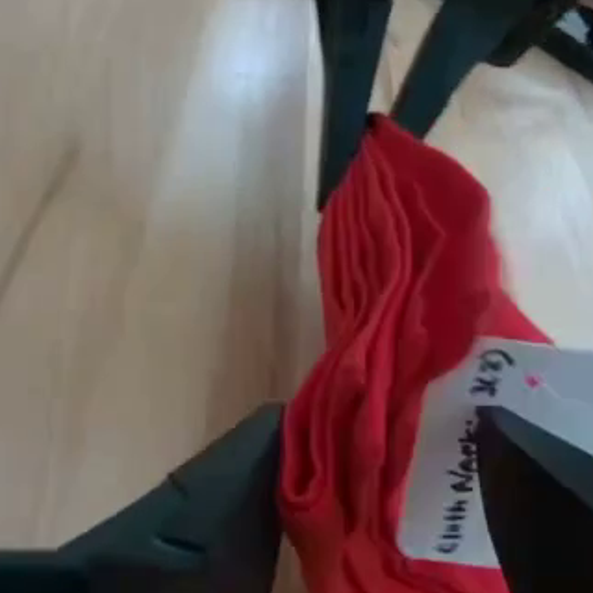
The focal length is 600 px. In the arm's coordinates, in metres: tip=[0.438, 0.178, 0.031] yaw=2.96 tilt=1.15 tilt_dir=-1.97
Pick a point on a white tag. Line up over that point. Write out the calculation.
White tag: pixel (451, 469)
Spot straight below the gripper: (383, 421)
Offset right in the picture ≈ 0.012 m
Offset up in the picture ≈ -0.008 m
Picture right, in the arm's axes = (cos(yaw), sin(yaw)) = (cos(2.96), sin(2.96)) = (-0.984, 0.181)
Picture up, in the arm's axes = (-sin(yaw), cos(yaw)) = (-0.181, -0.984)
Move = offset right × picture right + offset up × picture up = 0.012 × (-0.984, 0.181) + (-0.008) × (-0.181, -0.984) = (-0.010, 0.010) m
New position = tip + move = (0.438, 0.178) + (-0.010, 0.010) = (0.428, 0.188) m
Length of the move = √((-0.010)² + 0.010²) = 0.014 m
Lined up before the move (within 0.02 m)? 0.014 < 0.02, so yes
